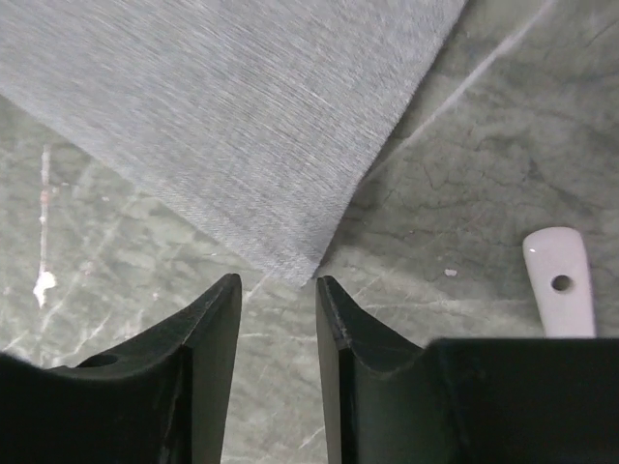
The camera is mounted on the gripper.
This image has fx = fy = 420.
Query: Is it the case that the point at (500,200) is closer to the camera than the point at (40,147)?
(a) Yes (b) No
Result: a
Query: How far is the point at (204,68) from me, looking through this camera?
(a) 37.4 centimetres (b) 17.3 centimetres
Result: b
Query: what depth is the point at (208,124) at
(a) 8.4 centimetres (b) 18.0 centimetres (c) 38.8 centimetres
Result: b
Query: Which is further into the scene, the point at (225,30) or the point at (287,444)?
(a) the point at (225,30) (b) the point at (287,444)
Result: b
